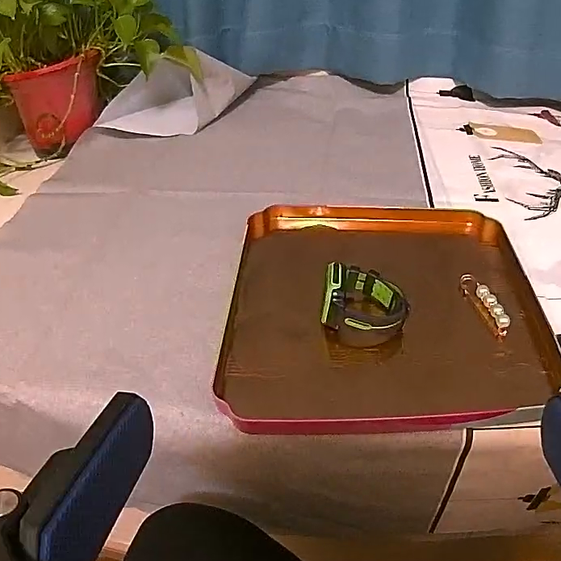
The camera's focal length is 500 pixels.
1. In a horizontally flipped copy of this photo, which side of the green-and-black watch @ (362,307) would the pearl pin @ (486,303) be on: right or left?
left
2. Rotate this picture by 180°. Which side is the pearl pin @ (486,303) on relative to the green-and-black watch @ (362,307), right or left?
left
